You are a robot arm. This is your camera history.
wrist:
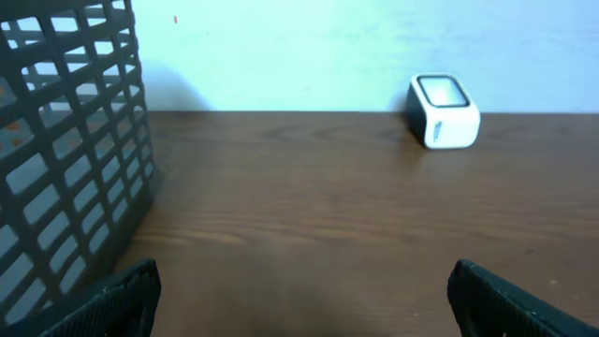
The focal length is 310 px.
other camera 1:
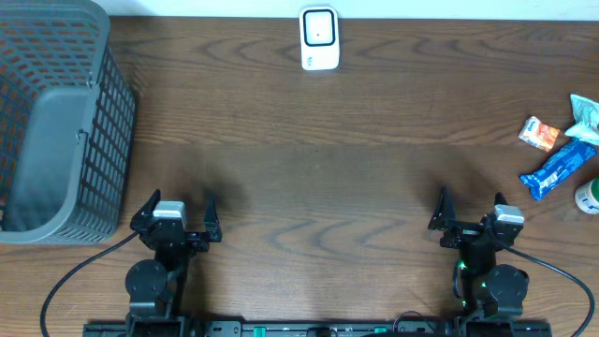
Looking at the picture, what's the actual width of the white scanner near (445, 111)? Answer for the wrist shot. 119 millimetres
